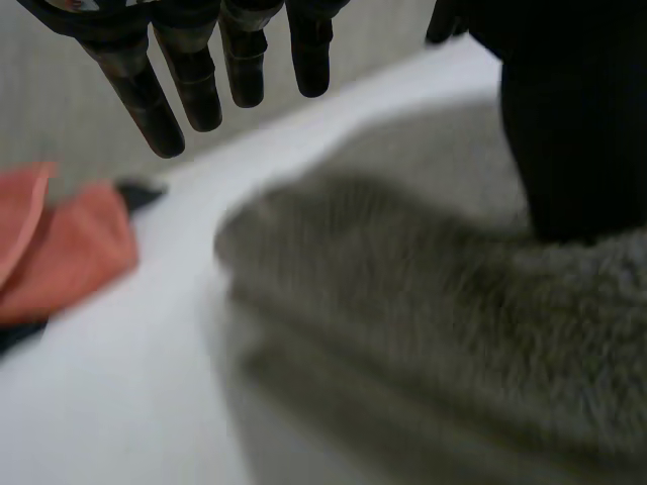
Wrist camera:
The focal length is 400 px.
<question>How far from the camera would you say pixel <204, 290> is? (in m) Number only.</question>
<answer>0.256</answer>
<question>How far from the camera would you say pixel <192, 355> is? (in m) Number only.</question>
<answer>0.208</answer>
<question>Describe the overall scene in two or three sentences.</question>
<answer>A black robotic hand reaches in from the top, above a white surface holding a fuzzy grey-brown folded fabric. An orange-red item with dark parts beside it is blurred at the left edge. A large black shape fills the upper right, and much of the picture is out of focus.</answer>
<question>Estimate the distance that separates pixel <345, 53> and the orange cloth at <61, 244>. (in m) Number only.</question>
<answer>0.555</answer>
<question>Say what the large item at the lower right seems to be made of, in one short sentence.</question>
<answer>It seems to be made of a soft, fluffy fabric, like terry cloth or fleece.</answer>
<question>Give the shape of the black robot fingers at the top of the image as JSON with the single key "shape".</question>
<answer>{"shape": "long and narrow with rounded tips"}</answer>
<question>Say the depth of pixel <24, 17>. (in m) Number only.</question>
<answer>0.493</answer>
